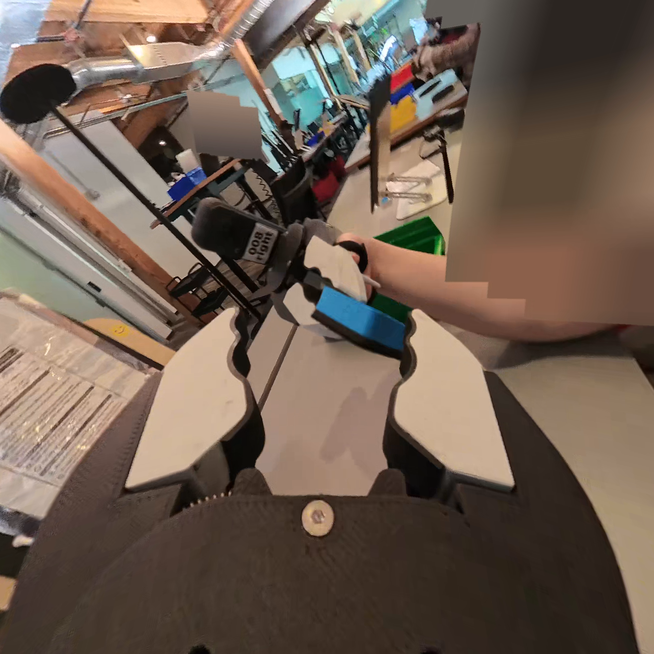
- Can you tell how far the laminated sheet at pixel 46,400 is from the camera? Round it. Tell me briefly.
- Roughly 38 centimetres.
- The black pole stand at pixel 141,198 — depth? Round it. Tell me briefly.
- Maybe 174 centimetres.
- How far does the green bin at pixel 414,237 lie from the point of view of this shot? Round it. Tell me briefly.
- 61 centimetres or so.
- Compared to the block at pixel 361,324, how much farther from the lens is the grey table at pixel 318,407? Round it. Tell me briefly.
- 36 centimetres, approximately.
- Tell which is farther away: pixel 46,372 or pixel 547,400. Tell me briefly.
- That would be pixel 46,372.
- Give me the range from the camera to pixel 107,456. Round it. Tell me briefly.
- 6 centimetres or so.
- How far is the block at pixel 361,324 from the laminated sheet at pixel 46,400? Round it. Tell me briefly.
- Looks like 48 centimetres.
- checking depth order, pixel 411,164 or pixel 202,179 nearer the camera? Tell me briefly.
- It looks like pixel 411,164 is nearer.
